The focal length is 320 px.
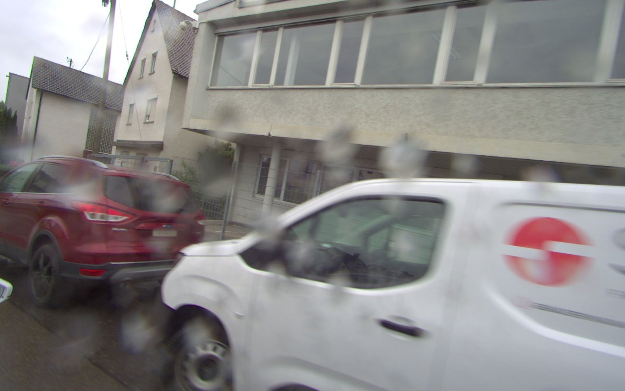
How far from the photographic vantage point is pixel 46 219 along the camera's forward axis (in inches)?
144

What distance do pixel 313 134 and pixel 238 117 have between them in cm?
325

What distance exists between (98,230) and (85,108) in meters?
30.7

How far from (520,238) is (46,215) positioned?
15.1ft

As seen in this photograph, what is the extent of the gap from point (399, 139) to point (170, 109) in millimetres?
13312

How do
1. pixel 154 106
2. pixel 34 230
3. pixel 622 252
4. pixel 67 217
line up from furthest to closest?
pixel 154 106, pixel 34 230, pixel 67 217, pixel 622 252

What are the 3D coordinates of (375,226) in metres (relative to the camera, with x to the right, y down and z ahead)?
(0.34, 0.12, 1.74)

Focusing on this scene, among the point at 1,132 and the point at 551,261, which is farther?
the point at 1,132

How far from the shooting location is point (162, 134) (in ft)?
53.8

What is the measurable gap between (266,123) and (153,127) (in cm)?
1084

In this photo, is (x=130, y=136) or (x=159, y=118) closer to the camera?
(x=159, y=118)

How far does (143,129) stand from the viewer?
743 inches

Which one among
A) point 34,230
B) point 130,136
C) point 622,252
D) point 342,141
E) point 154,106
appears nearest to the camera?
point 622,252

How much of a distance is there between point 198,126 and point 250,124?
2.30m

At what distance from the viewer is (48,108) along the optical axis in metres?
25.9

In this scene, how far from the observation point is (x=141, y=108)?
19.7 meters

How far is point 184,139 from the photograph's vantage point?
17.0m

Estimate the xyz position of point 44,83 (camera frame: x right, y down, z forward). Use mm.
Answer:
(-21748, -9407, 25944)

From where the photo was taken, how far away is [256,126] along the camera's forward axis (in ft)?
31.1

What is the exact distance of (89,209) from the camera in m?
3.43

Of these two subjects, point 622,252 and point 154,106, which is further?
point 154,106

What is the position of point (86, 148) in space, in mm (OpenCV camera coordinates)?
(-19867, -4687, 28015)

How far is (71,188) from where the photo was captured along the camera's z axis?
3.42m
